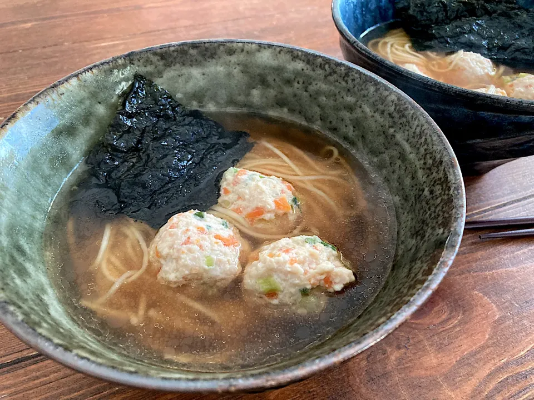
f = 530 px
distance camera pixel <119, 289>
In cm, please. About 20.7 centimetres.
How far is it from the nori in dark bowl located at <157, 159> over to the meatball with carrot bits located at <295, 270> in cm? 9.1 centimetres
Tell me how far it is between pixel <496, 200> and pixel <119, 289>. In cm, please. approx 17.8 centimetres
